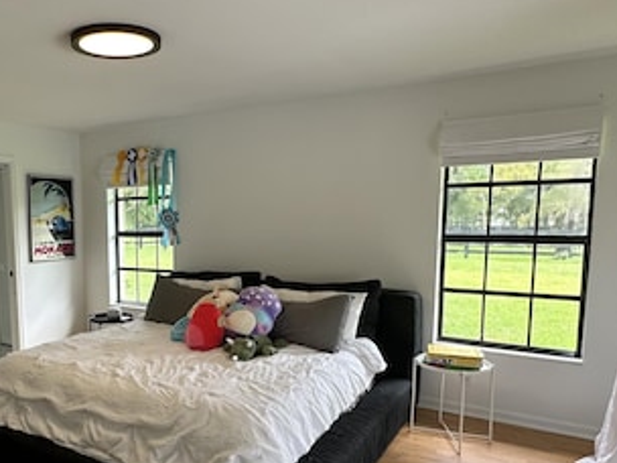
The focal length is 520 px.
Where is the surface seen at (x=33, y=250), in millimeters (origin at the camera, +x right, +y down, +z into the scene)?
(-2706, 181, 4648)

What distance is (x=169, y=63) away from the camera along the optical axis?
3057 mm

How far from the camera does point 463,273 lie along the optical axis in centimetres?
393

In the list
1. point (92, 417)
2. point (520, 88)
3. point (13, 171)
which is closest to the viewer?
point (92, 417)

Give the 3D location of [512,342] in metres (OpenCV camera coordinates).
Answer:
(1.29, 0.77, 3.84)

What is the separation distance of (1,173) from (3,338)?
1864 millimetres

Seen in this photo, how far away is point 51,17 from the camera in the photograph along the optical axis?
2224mm

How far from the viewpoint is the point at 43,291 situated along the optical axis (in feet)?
15.7

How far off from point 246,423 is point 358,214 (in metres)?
2.26

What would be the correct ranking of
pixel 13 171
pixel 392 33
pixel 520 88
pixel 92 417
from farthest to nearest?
pixel 13 171 > pixel 520 88 > pixel 392 33 > pixel 92 417

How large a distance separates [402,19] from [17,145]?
142 inches

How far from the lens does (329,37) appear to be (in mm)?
2845

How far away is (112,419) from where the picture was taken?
88.6 inches

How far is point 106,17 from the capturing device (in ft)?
7.46

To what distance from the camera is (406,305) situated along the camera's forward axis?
12.3 ft

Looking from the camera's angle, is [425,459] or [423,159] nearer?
[425,459]

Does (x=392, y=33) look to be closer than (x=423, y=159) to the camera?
Yes

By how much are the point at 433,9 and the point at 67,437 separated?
104 inches

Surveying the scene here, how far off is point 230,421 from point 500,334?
236 centimetres

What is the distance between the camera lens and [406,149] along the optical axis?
396 cm

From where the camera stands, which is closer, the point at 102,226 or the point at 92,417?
the point at 92,417

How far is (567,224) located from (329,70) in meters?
1.76

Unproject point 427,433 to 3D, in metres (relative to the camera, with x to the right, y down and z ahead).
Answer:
(0.73, 1.35, 3.60)
